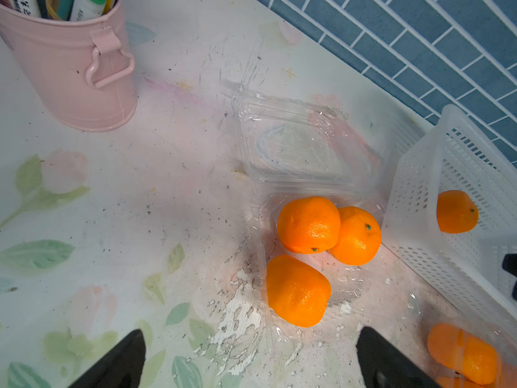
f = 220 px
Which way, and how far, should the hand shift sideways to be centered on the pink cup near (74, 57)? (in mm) 135 left
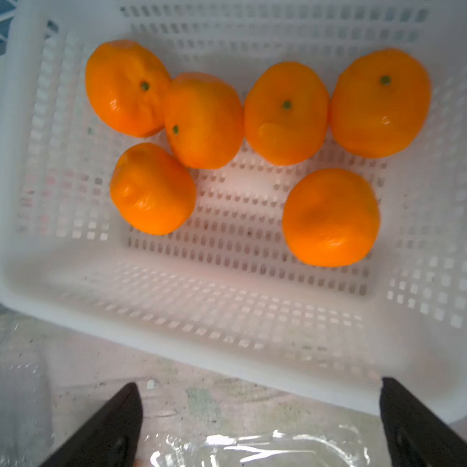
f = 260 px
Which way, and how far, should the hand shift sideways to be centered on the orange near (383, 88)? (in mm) 90 right
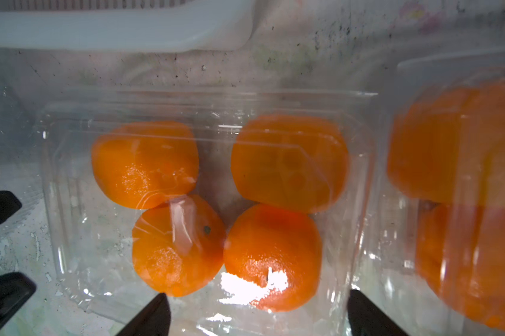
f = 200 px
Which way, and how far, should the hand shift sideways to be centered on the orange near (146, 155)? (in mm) 72 left
